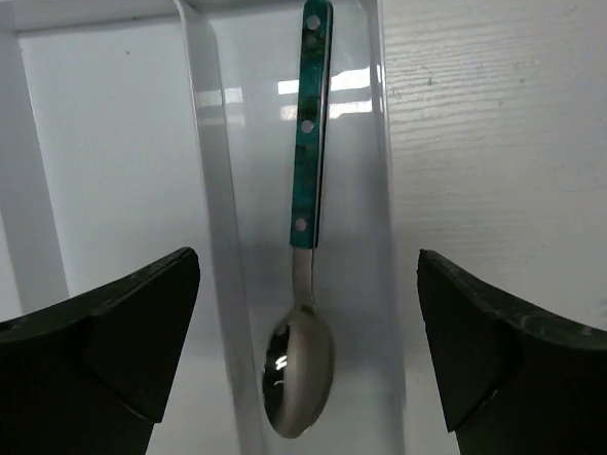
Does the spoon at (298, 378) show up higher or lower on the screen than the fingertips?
In the frame, the spoon at (298, 378) appears lower than the fingertips.

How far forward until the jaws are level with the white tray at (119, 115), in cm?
Roughly 8.5 cm ahead of the tips.

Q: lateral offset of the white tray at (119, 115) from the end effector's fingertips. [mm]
Just about 98 mm to the left.

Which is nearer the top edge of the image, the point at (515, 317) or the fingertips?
The fingertips are closer to the top edge than the point at (515, 317).

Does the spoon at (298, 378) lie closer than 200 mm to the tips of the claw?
yes

